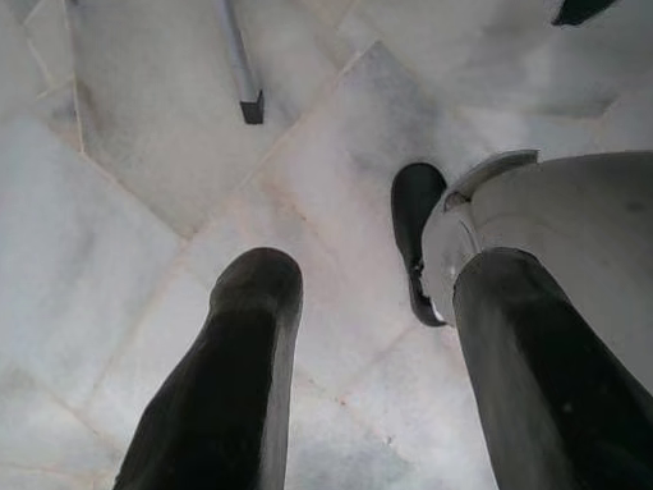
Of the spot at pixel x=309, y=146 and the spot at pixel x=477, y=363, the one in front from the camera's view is the spot at pixel x=477, y=363.
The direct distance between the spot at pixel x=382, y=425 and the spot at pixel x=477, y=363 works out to 57.7 cm.
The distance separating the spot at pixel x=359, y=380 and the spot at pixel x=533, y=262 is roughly 56.0 cm.
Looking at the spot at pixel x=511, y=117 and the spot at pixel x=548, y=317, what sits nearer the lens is the spot at pixel x=548, y=317.
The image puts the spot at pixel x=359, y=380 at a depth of 62.7 cm.
